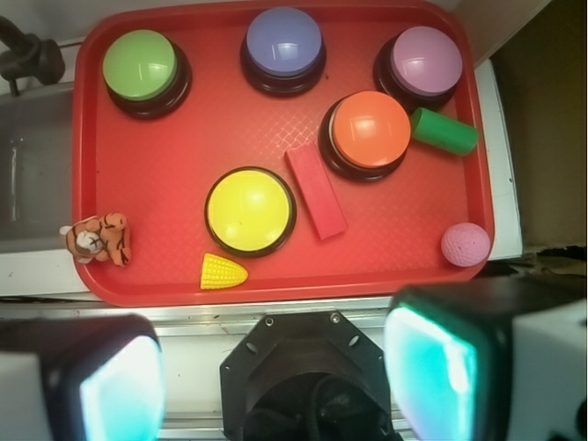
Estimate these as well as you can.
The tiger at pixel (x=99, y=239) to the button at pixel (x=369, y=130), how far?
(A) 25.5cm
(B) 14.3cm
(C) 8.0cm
A

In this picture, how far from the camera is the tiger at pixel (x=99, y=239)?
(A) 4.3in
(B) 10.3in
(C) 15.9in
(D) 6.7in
B

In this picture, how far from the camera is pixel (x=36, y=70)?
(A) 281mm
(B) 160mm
A

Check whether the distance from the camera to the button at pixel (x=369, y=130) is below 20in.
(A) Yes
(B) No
A

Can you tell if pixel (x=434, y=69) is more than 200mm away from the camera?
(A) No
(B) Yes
B

